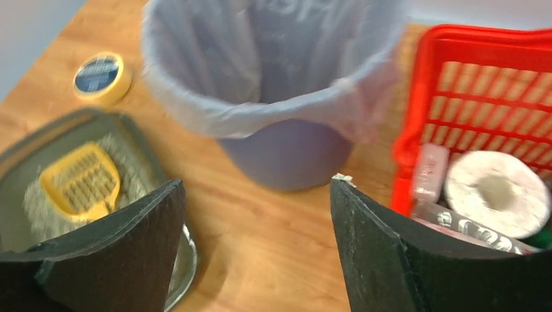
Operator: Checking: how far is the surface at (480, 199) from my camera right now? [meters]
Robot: 0.356
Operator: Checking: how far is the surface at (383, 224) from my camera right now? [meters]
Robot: 0.090
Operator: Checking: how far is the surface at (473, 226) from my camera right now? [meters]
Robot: 0.335
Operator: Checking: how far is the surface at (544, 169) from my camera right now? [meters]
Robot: 0.404
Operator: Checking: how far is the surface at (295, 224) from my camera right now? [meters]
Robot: 0.477
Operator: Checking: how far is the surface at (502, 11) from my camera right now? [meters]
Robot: 0.574
